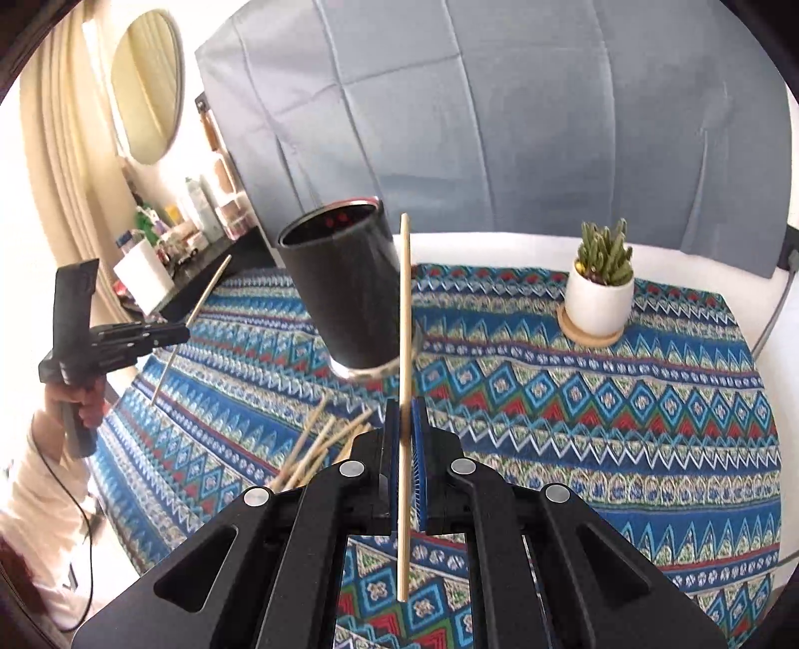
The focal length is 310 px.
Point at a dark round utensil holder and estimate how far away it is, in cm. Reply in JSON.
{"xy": [337, 251], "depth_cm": 23.7}
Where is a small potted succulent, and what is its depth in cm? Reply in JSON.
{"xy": [598, 303], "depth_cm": 25.2}
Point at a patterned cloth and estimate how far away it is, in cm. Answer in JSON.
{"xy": [245, 370], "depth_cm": 39.6}
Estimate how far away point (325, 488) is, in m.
0.069
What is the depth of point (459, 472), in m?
0.076
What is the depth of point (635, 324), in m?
0.282
